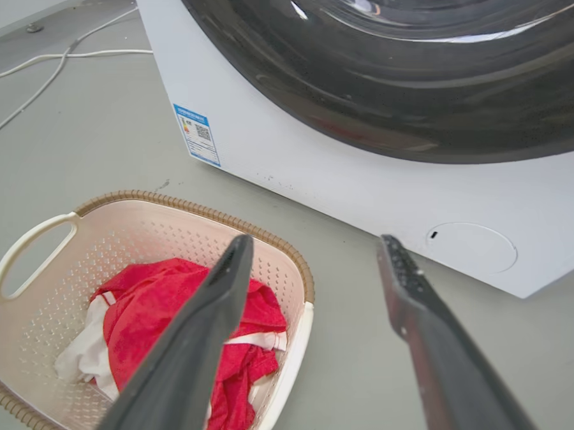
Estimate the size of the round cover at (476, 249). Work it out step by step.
Physical size ≈ 12.0 cm
Opposite edges: (429, 232), (513, 264)
Size in pixels = √((513 - 429)² + (264 - 232)²) = 90 px
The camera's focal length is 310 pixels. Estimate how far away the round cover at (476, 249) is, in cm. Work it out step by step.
Distance from the camera = focal length × physical size / size in pixels = 310 × 12.0 / 90 = 41.3 cm
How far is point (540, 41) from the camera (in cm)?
20.8
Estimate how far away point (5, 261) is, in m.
0.302
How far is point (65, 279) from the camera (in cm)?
36.9
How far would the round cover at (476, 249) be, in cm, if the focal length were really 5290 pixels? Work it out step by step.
Distance from the camera = focal length × physical size / size in pixels = 5290 × 12.0 / 90 = 705.3 cm
